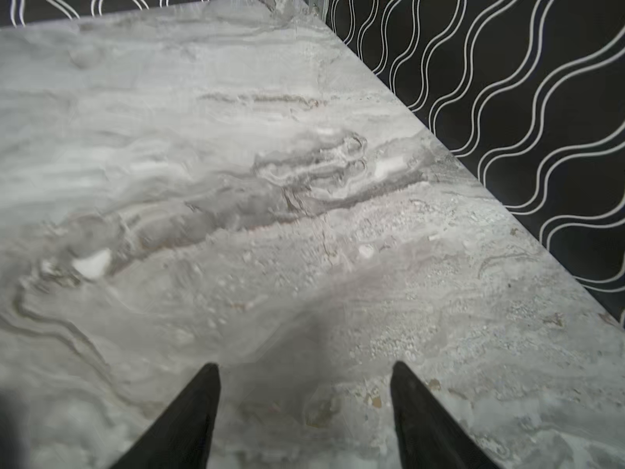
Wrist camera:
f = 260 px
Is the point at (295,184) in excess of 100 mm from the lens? Yes
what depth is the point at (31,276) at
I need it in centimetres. The camera is 15.5 cm from the point at (31,276).
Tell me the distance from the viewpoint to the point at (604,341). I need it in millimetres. The depth is 174 mm.
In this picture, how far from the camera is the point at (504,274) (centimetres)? Depth: 19.0 cm.
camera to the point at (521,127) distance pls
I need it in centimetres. 24.3 cm, roughly.
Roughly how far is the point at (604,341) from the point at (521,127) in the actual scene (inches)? Approximately 6.7 in.
